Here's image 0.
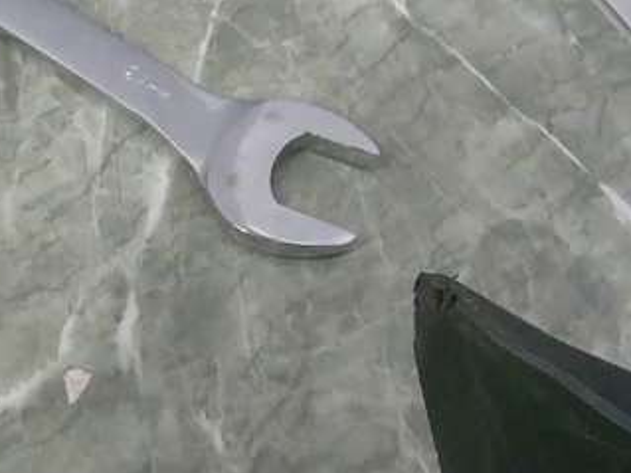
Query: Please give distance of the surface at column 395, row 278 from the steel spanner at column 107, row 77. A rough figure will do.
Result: 102 millimetres
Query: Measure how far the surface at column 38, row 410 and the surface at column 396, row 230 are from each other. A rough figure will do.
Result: 107 millimetres
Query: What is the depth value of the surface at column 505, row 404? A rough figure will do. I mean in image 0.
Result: 112 millimetres
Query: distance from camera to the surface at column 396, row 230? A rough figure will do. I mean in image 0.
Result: 243 millimetres
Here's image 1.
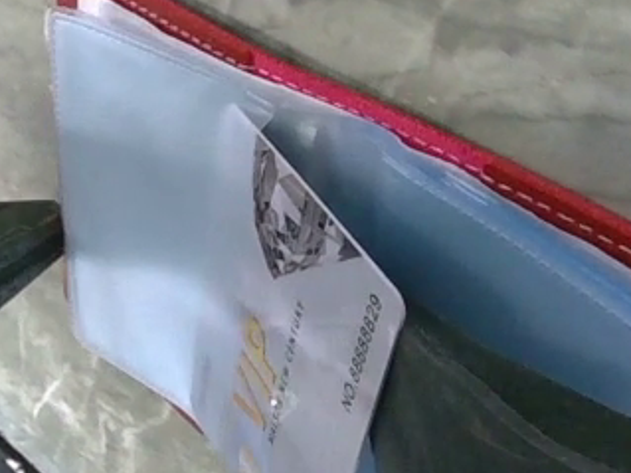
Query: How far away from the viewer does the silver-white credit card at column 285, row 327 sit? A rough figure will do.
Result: 151 millimetres
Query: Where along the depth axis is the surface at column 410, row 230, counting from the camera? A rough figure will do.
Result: 140 millimetres
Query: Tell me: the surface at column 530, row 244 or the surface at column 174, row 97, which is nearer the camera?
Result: the surface at column 530, row 244
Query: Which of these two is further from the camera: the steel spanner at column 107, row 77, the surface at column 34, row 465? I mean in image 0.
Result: the steel spanner at column 107, row 77
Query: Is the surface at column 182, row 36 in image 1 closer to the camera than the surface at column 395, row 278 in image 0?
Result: yes
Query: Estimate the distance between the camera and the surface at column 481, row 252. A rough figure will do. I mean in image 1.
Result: 133 millimetres
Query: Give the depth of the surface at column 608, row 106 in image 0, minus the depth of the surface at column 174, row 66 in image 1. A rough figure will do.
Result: 117 millimetres
